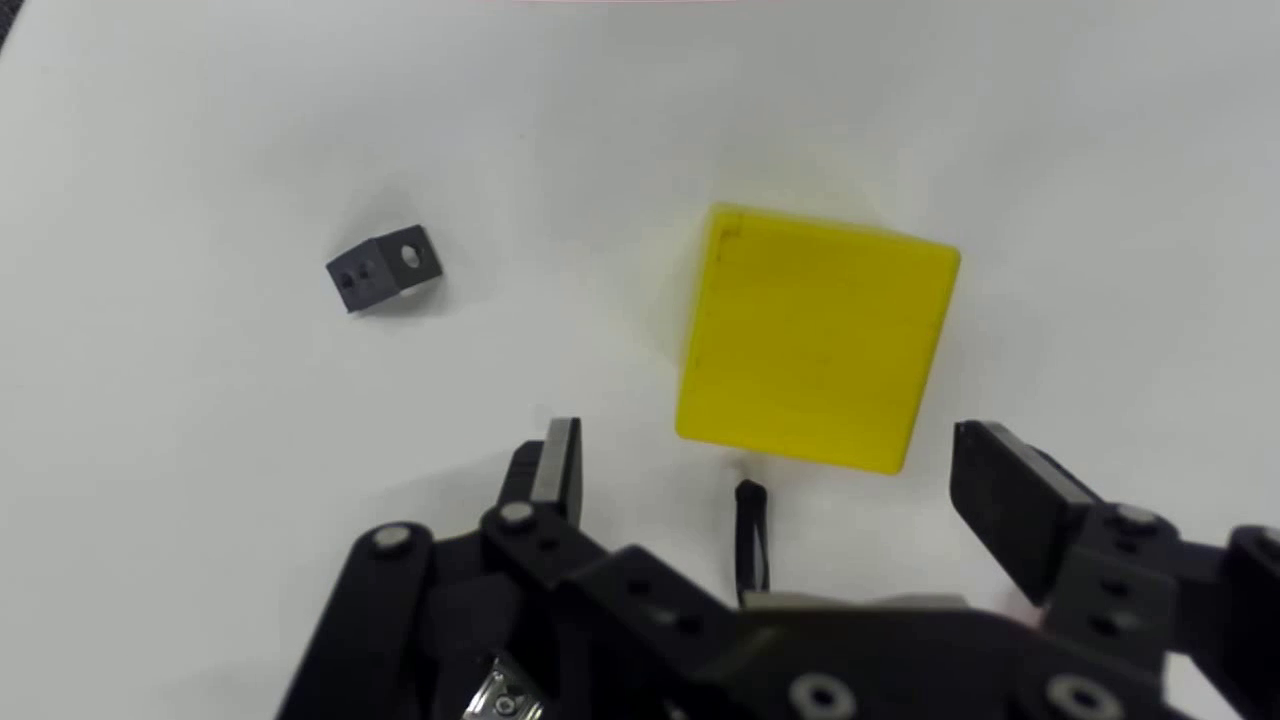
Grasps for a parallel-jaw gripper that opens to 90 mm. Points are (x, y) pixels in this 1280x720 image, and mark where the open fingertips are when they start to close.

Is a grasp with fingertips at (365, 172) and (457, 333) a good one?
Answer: Yes

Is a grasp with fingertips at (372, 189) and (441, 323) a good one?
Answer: Yes

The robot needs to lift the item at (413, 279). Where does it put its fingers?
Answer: [[350, 204], [412, 332]]

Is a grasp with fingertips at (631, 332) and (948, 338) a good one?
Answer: Yes

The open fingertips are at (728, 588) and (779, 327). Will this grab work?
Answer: No

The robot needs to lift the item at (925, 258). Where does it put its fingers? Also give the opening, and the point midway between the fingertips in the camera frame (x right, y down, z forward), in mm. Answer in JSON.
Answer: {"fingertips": [[662, 425], [937, 207]], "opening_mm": 84, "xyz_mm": [40, -9, 169]}

